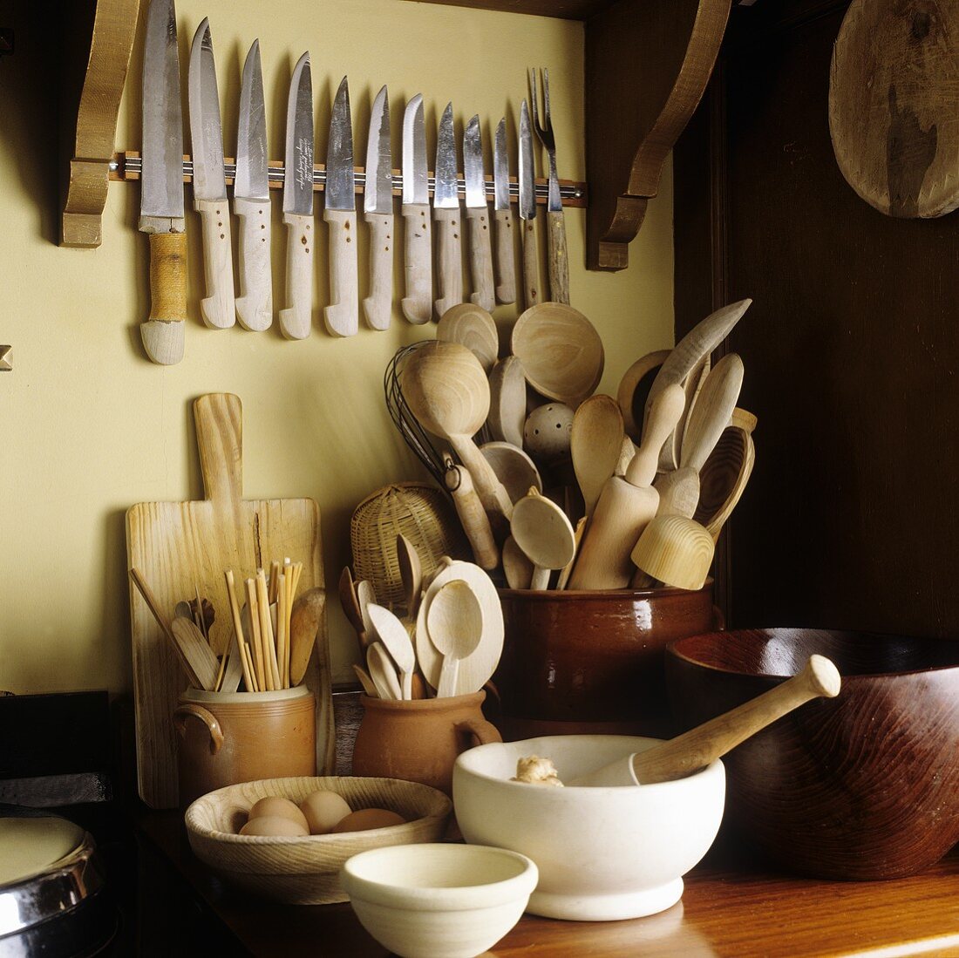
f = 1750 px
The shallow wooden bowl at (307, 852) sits 143 centimetres from the camera.
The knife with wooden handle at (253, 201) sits 186 centimetres from the camera.
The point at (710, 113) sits 206 centimetres from the camera.
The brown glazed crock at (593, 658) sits 170 centimetres from the camera.
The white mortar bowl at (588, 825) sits 139 centimetres from the camera.
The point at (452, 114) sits 197 centimetres from the camera.
